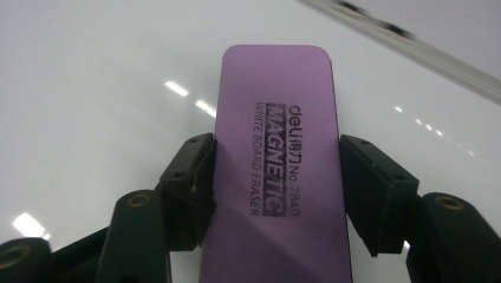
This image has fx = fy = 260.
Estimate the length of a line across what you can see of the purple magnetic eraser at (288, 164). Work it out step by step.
True size ≈ 4.1 cm
Edge pixels: (216, 164), (339, 164)
Size in pixels = 339 − 216 = 123 px
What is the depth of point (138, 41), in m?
0.15
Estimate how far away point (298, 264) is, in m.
0.07
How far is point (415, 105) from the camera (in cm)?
14.8
